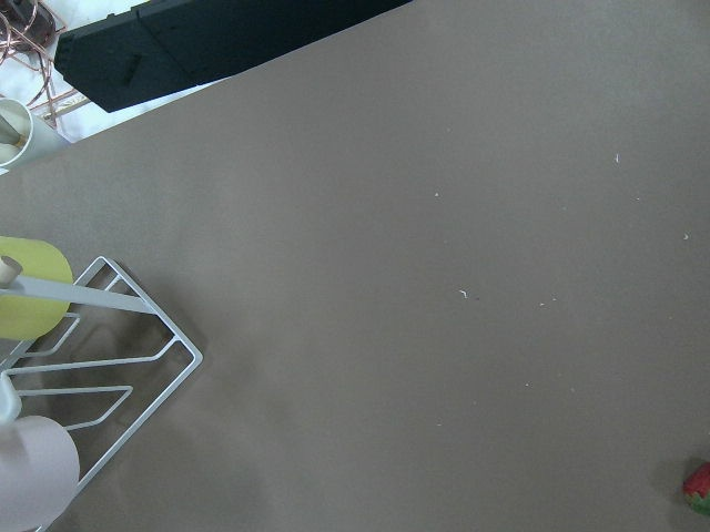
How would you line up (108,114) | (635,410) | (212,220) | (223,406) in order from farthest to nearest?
(108,114)
(212,220)
(223,406)
(635,410)

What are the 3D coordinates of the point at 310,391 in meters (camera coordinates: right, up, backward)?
(-0.037, -0.101, -0.424)

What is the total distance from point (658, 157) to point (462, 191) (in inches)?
6.18

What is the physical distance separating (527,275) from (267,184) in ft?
0.771

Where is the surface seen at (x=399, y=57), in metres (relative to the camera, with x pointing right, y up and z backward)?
(0.040, 0.190, -0.461)

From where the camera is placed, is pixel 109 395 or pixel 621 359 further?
pixel 109 395

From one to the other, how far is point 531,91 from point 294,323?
0.923 feet

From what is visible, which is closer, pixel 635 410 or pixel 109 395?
pixel 635 410

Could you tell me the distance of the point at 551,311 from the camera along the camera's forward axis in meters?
0.406

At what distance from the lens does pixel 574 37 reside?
44.0 cm

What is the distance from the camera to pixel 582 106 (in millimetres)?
429

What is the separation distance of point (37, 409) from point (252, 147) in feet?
0.991

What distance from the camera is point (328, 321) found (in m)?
0.432

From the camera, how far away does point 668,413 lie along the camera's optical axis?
38.2 centimetres

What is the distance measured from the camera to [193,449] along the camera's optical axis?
43.1 cm

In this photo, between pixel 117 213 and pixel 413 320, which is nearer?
pixel 413 320

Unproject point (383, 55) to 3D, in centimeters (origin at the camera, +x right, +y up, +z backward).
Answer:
(2.5, 19.2, -46.4)

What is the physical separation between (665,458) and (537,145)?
25.9 cm

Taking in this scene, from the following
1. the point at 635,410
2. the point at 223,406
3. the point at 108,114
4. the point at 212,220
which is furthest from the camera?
the point at 108,114

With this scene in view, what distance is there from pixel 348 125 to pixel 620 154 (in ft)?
0.745

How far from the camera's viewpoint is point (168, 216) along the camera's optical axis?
47.0 centimetres

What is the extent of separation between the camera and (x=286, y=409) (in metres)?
0.425

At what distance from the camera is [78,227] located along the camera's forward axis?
0.482 metres
